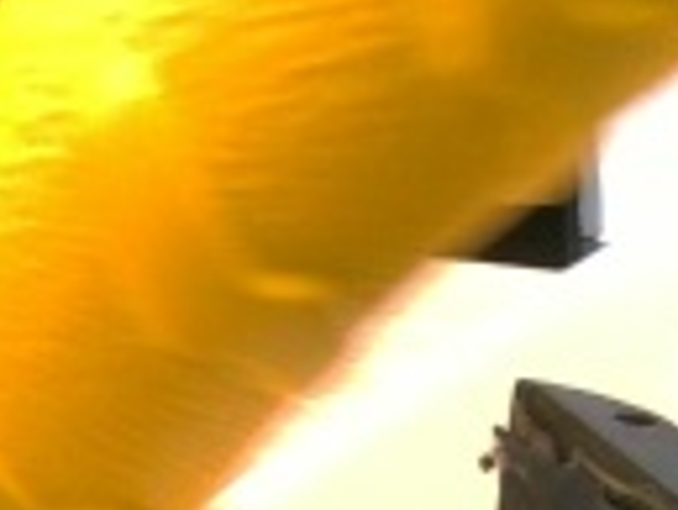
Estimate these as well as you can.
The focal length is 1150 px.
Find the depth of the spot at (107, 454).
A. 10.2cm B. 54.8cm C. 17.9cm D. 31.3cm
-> A.
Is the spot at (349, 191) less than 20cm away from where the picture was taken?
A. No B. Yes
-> B.
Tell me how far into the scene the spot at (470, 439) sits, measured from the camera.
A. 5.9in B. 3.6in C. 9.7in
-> C.
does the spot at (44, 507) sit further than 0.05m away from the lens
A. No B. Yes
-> B.
